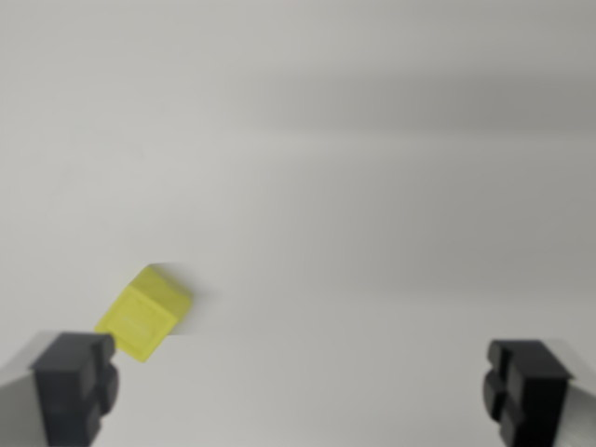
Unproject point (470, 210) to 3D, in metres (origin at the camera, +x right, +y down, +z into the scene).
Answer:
(0.157, -0.014, 0.450)

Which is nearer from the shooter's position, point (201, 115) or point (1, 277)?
point (201, 115)

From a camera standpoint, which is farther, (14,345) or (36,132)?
(14,345)

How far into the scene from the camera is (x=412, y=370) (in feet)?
1.594

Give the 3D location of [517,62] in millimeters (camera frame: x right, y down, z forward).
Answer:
(187, -144, 420)

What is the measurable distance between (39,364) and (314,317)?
1.294 ft

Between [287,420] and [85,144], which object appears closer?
[85,144]

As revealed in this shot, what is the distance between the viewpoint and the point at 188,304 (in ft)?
1.506

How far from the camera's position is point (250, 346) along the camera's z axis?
0.480 m

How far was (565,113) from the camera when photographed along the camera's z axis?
430 millimetres

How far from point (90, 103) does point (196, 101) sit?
0.310ft

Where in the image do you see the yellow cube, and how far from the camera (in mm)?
(144, 312), 416 mm

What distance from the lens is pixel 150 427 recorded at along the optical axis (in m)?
0.500

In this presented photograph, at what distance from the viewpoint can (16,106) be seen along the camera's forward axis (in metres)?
0.428

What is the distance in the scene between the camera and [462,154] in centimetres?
43.8

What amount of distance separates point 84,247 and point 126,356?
0.118m

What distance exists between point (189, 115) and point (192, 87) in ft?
0.084

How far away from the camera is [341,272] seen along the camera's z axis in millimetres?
463
